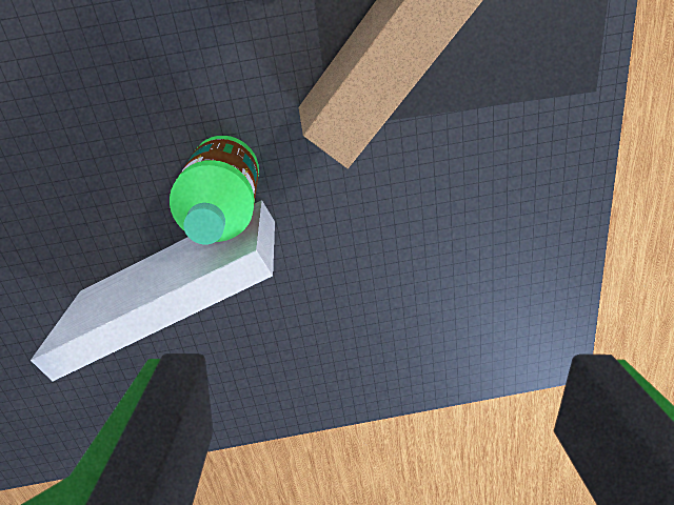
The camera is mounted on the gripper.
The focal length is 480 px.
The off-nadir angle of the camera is 27 deg.
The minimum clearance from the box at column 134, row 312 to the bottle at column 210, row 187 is 0.5 inches.
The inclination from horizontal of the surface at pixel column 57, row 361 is 0 deg.
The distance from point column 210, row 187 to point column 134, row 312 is 5.5 inches.
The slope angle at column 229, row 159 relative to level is 90 deg.
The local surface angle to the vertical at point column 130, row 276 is 0 deg.
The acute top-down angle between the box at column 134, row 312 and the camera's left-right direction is 26 deg.
